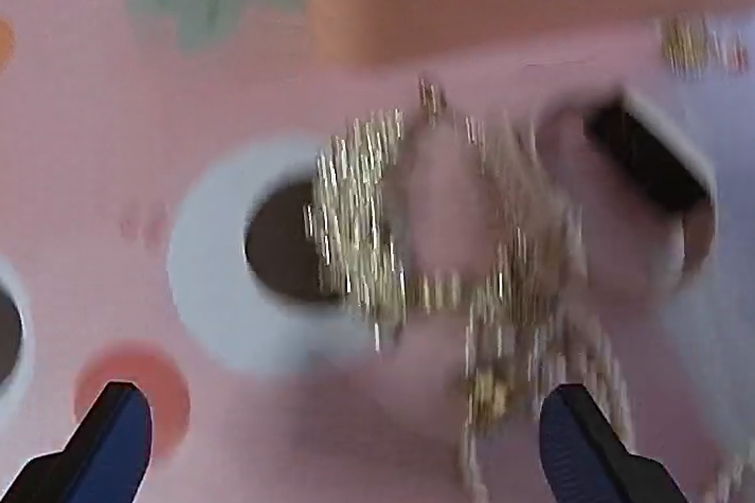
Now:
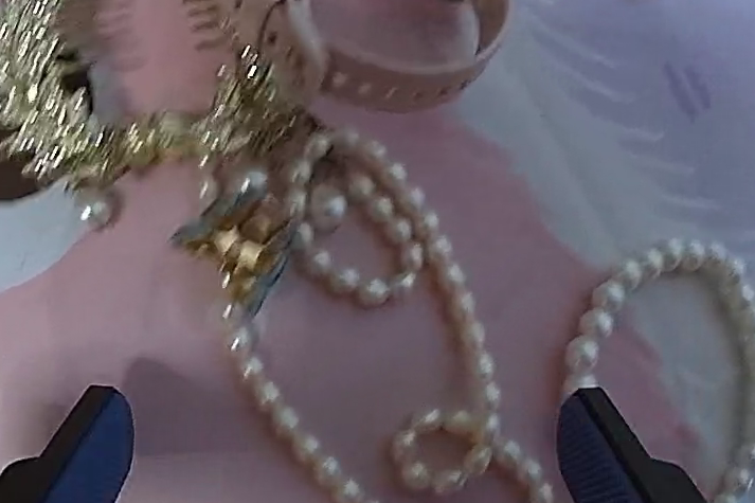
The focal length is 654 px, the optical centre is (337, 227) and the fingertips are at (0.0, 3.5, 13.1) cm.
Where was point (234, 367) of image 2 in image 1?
[460, 479]
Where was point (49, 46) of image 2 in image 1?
[371, 201]
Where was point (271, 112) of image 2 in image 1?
[530, 289]
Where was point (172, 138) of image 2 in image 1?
[456, 296]
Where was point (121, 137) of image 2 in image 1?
[416, 285]
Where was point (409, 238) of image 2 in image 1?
[604, 398]
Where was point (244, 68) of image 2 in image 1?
[516, 250]
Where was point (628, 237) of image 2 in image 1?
out of view
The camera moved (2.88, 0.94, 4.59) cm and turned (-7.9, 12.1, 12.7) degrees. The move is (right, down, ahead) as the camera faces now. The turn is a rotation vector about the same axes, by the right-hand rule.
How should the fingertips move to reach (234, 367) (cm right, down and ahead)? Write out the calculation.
Match in image 1: (460, 479)
Lens distortion: too large to triangulate
Estimated depth ≈ 13.0 cm
Right of the camera = (x - centre x) × depth / focal length = (234 - 337) × 13.0 / 654 = -2.0 cm
Down from the camera = (y - centre y) × depth / focal length = (367 - 227) × 13.0 / 654 = 2.8 cm
Offset = (right, down, depth) - fingertips = (-2.0, 2.8, 13.0) - (0.0, 3.5, 13.1) = (-2.0, -0.7, -0.1) cm
Between the fingers? maybe
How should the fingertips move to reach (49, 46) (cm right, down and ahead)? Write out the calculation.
Match in image 1: (371, 201)
Lens distortion: too large to triangulate
Estimated depth ≈ 12.2 cm
Right of the camera ≈ -6.0 cm
Down from the camera ≈ -3.8 cm
Offset = (right, down, depth) - fingertips = (-6.0, -3.8, 12.2) - (0.0, 3.5, 13.1) = (-6.0, -7.3, -0.9) cm
Between the fingers? no
